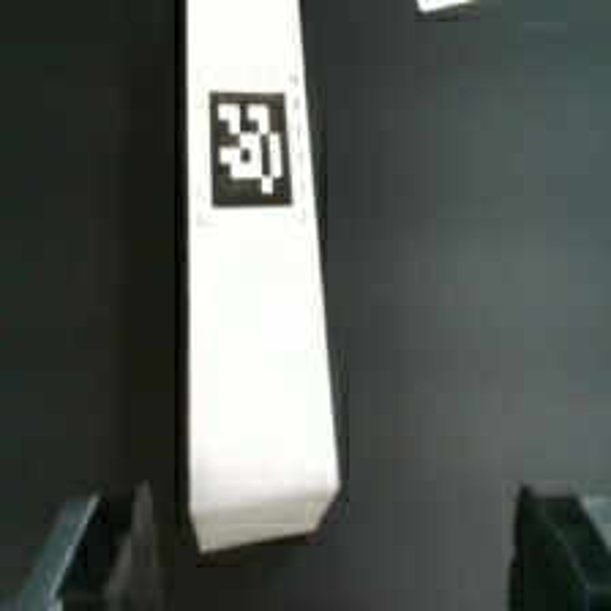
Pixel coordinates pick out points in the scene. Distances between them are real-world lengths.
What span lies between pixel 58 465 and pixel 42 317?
0.082 ft

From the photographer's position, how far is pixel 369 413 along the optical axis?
12.7cm

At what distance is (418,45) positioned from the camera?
16.8 centimetres

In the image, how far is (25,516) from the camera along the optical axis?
0.108 metres

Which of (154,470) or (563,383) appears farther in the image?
(563,383)

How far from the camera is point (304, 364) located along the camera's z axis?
95 millimetres

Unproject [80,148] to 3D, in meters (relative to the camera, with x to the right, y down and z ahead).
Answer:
(-0.072, -0.027, 0.136)

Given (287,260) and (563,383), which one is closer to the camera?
(287,260)

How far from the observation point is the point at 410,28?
170 mm

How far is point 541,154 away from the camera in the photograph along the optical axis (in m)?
0.163

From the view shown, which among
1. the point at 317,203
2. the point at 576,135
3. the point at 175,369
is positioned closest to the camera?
the point at 175,369

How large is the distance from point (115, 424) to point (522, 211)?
13.9 cm

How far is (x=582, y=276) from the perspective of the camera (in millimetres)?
151

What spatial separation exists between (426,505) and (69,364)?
0.102 meters

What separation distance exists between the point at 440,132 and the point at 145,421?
0.114 meters

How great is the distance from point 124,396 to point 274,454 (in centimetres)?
5.2

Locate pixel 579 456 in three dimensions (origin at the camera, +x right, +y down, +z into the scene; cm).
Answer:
(8.3, 2.7, 13.3)

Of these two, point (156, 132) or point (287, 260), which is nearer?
point (287, 260)

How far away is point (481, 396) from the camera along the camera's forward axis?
0.134m

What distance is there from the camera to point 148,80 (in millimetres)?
146

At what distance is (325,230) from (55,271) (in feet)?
0.264

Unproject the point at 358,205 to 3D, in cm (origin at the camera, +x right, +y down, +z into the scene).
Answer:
(1.6, -1.8, 14.5)

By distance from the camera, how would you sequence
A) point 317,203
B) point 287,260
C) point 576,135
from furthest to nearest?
point 576,135 → point 317,203 → point 287,260
